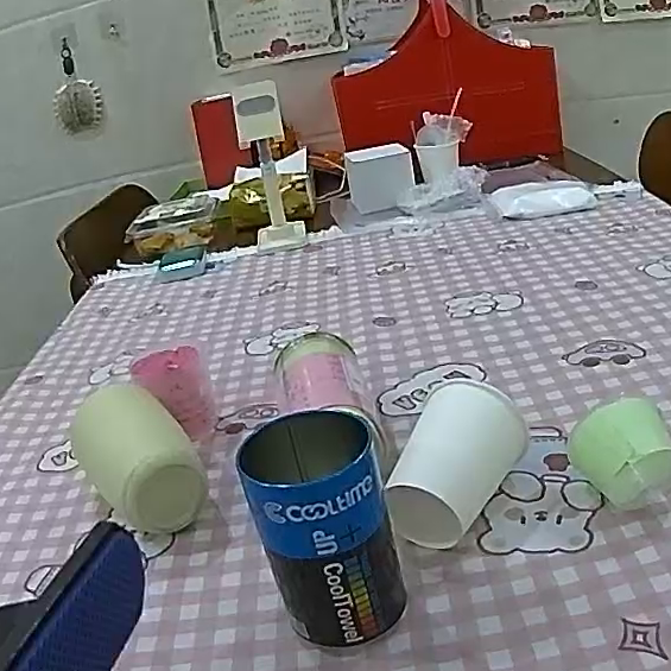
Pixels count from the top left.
Q1. After the small pink cup at x=173, y=379 and the small green cup at x=622, y=449 trade places, the small green cup at x=622, y=449 ends up on which side of where it started in the image, left or right?
A1. left

Q2. To keep the small pink cup at x=173, y=379 in the shot while discarding one half, left or right, which half goes?
A2. right

Q3. If the image were cropped to keep only x >= width / 2, would the white paper cup at x=470, y=432 be cut out?
A3. no

